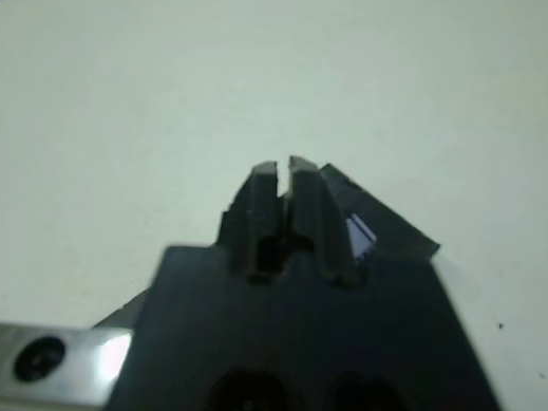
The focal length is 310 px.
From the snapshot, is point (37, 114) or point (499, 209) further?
point (37, 114)

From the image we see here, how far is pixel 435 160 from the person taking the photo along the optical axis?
0.15 meters

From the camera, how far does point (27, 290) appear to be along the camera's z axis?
124 millimetres

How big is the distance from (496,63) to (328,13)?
12.3 cm

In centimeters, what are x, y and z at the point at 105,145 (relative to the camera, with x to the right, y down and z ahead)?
(-9.0, -3.2, 16.6)

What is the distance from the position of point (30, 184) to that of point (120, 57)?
0.11 meters

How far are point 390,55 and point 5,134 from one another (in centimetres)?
23.5

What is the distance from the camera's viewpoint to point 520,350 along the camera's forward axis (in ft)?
0.32

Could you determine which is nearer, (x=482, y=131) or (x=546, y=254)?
(x=546, y=254)

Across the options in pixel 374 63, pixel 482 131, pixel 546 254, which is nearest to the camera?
pixel 546 254

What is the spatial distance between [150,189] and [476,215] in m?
0.14

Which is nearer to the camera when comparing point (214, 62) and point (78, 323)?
point (78, 323)

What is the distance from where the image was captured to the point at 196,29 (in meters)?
0.23

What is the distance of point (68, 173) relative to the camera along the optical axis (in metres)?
0.16

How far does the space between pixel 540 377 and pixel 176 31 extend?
273 millimetres

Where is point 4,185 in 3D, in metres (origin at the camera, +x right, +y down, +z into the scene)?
(-0.132, -0.010, 0.154)

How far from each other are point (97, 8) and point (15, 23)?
6.7 cm

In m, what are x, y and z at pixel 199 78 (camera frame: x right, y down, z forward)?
(-0.047, -0.080, 0.194)

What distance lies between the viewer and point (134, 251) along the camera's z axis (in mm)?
131

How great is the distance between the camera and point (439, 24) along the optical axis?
0.709 ft

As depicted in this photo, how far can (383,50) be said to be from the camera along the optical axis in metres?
0.20

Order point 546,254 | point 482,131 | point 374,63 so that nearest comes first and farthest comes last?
1. point 546,254
2. point 482,131
3. point 374,63

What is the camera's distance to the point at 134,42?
0.22m
